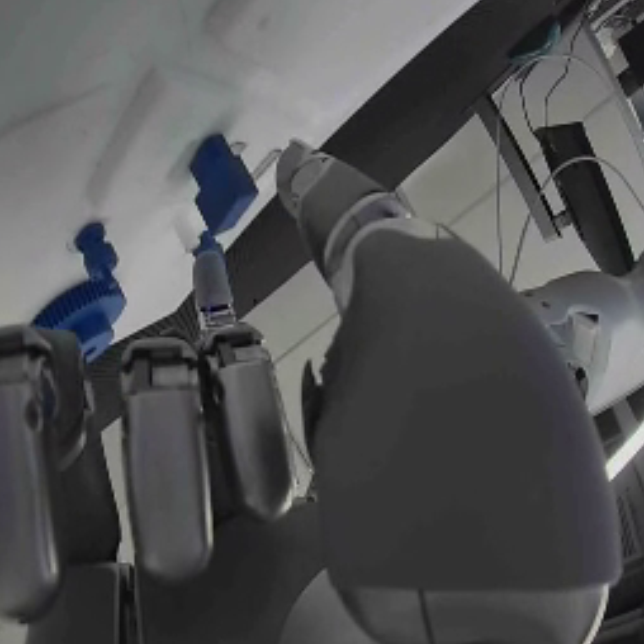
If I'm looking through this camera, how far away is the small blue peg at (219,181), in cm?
12.5cm

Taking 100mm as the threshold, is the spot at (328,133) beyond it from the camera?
Yes

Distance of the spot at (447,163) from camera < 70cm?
No

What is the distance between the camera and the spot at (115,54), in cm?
6.6cm

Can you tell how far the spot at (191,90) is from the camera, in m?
0.096m

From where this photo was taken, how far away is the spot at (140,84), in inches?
3.2in

